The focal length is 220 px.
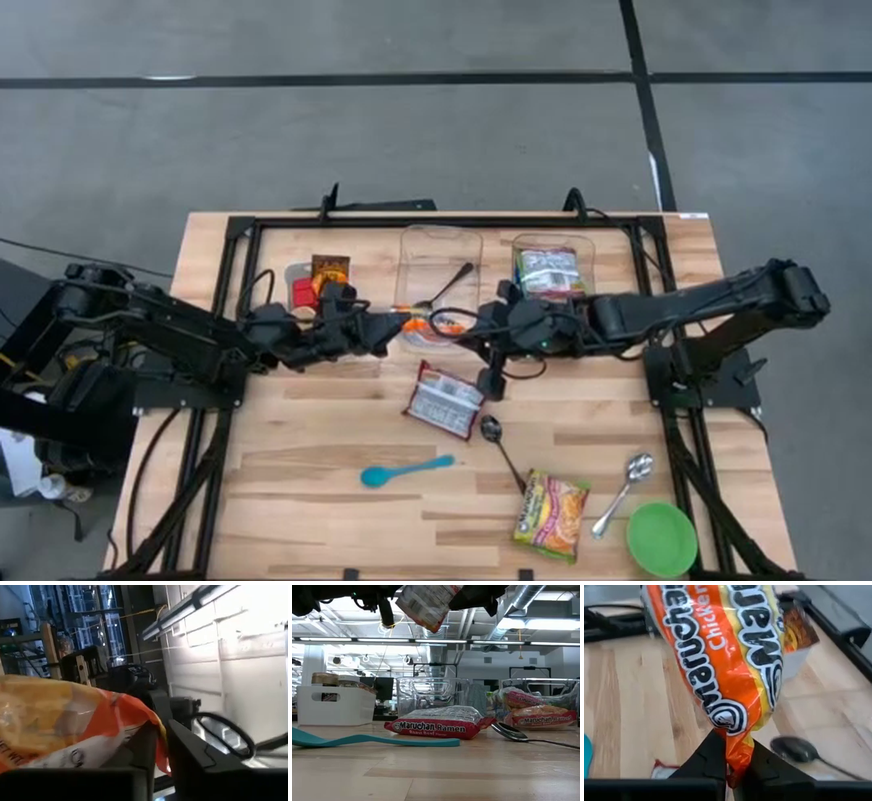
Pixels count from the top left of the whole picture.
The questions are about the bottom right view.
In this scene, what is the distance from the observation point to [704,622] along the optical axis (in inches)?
3.42

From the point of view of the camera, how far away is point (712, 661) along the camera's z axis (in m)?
0.08

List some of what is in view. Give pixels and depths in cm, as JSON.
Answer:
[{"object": "packet", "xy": [721, 648], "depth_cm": 8.4}]

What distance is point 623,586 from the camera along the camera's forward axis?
2402mm

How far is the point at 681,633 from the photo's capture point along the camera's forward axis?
8.6cm

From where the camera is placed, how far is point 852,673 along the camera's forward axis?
49.6 centimetres

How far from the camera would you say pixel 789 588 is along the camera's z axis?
70.2 cm

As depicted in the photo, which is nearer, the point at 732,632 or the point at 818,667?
the point at 732,632

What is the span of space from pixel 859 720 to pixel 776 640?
39.8 centimetres

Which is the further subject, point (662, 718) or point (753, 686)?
point (662, 718)

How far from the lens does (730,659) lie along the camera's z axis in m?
0.08

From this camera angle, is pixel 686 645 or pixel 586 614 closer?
pixel 686 645

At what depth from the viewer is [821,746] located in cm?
37.8

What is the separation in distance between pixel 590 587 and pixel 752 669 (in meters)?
2.95

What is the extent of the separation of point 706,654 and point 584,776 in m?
0.34

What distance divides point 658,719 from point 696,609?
1.079ft

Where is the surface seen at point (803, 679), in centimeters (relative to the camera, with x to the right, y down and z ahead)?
(15.5, -2.7, 47.5)

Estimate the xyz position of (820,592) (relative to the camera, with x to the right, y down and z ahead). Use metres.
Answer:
(1.037, -1.135, 2.637)
